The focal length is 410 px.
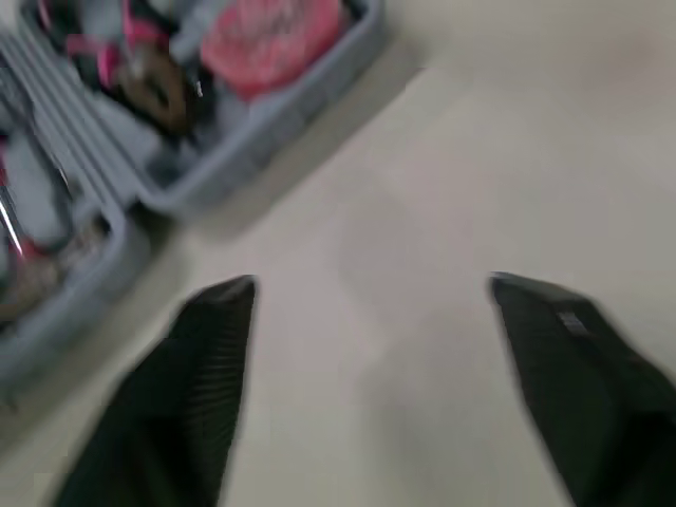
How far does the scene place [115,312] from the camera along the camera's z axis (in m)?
0.157

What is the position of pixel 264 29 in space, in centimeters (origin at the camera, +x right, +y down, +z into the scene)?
(-2.9, -8.9, 16.2)

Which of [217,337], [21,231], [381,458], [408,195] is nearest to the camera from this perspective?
[217,337]

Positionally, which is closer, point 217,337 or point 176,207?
point 217,337

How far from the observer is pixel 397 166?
5.56 inches

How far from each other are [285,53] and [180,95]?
0.050 metres

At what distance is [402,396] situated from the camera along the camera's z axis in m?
0.114

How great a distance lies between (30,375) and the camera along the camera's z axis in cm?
15.7

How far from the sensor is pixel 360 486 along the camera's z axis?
10.8cm

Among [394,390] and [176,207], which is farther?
[176,207]

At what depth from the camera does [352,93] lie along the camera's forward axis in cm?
15.5

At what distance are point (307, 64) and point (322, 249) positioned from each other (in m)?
0.068

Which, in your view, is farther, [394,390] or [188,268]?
[188,268]

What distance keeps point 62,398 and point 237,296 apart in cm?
11.3

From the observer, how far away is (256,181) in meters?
0.157

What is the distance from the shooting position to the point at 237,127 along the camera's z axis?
162 mm

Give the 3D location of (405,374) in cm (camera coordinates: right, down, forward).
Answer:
(1.9, 3.3, 11.7)

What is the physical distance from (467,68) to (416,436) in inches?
4.79

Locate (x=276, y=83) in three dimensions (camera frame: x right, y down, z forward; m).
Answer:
(-0.023, -0.063, 0.151)

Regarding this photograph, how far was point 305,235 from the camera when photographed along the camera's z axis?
0.144 metres

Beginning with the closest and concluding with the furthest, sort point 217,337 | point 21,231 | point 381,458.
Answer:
point 217,337, point 381,458, point 21,231

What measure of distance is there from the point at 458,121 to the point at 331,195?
50 mm

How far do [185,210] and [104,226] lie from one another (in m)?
0.033
